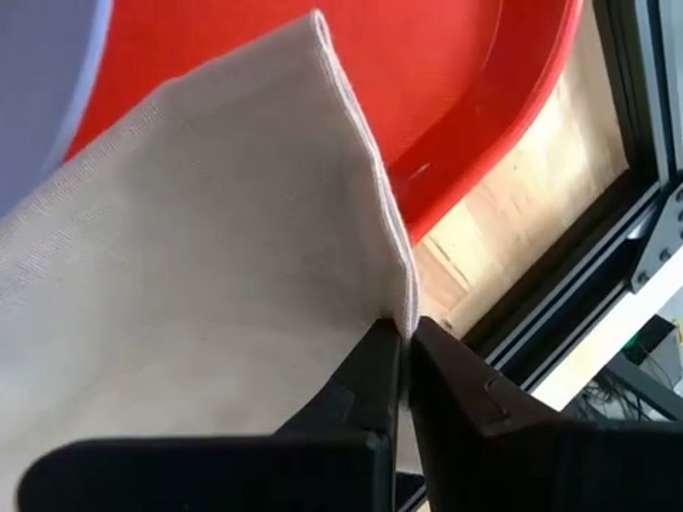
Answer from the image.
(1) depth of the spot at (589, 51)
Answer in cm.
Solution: 21
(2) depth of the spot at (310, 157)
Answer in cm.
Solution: 10
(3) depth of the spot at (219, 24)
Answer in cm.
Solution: 14
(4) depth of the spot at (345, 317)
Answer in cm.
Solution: 12
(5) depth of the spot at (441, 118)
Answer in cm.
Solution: 18
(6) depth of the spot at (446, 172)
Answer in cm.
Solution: 18
